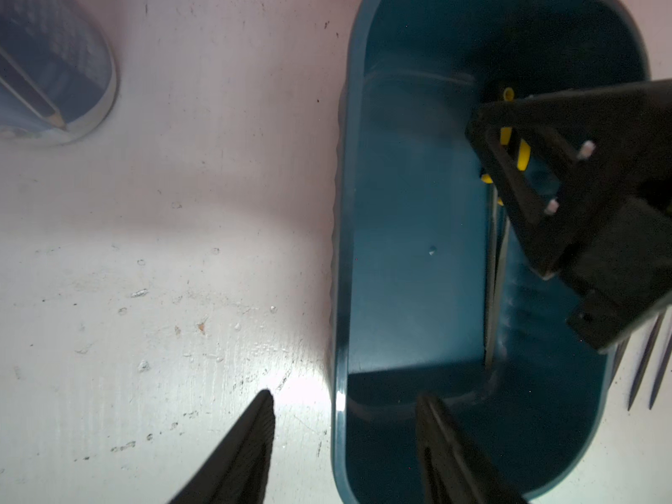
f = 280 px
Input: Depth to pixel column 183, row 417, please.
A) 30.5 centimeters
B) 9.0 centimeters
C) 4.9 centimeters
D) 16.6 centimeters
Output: D)
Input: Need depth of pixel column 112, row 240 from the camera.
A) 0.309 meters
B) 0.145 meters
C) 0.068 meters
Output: B)
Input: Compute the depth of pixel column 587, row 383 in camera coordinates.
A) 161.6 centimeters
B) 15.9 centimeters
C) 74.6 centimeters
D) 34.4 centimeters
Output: B)
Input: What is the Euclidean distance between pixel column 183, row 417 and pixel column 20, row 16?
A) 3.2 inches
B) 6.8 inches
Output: B)
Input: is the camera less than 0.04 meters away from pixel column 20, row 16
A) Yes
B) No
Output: B)
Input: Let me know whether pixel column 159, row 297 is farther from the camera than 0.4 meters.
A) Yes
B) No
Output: B)
